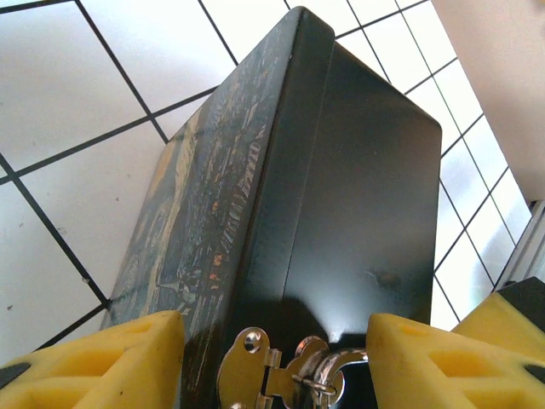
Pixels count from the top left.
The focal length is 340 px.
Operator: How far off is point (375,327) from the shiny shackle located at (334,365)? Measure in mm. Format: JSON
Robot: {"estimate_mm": 16}
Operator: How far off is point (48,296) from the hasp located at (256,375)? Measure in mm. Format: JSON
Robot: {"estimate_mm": 186}
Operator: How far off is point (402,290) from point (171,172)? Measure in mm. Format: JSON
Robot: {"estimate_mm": 144}
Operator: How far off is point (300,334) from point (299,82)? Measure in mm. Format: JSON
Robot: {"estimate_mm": 75}
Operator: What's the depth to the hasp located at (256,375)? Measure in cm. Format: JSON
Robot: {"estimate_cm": 8.3}
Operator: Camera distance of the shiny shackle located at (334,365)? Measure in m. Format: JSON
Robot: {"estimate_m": 0.091}
